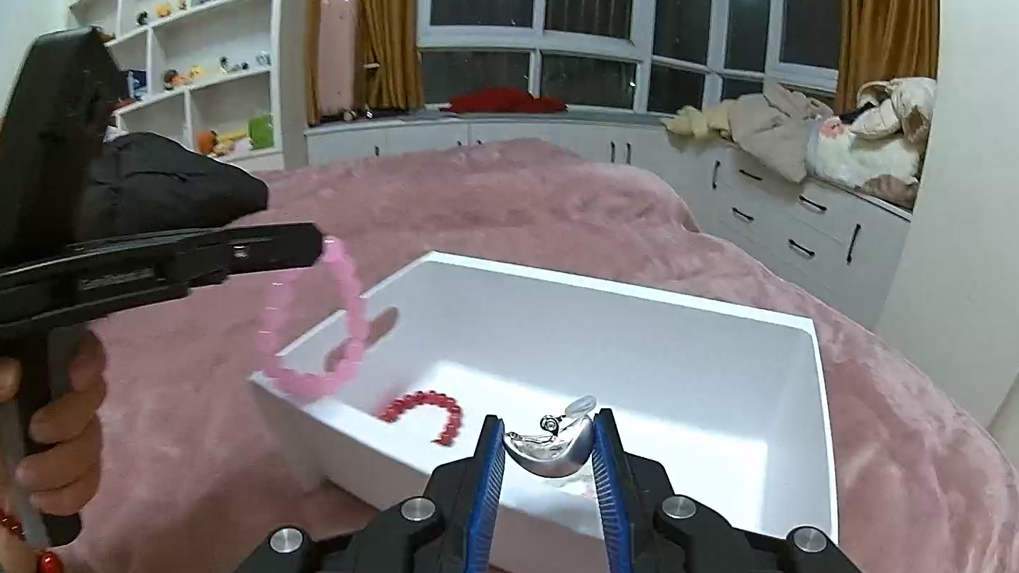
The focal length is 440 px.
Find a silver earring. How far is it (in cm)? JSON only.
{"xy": [547, 453], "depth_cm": 11.5}
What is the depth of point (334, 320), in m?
0.256
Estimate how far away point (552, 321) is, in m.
0.306
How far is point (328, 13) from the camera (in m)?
1.358
